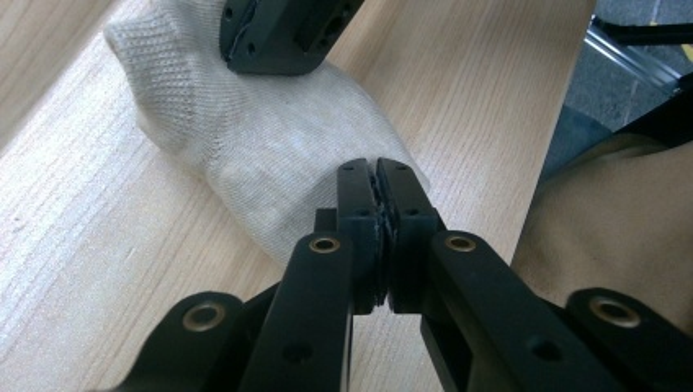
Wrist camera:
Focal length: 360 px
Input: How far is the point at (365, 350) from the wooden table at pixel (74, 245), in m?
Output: 0.096 m.
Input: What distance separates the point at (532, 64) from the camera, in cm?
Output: 15.7 cm.
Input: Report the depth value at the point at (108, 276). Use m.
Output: 0.106 m.
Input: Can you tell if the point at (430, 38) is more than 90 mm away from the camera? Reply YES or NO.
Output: YES.
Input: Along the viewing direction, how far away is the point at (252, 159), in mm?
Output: 86 mm.
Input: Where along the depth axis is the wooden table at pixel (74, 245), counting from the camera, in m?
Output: 0.105 m.
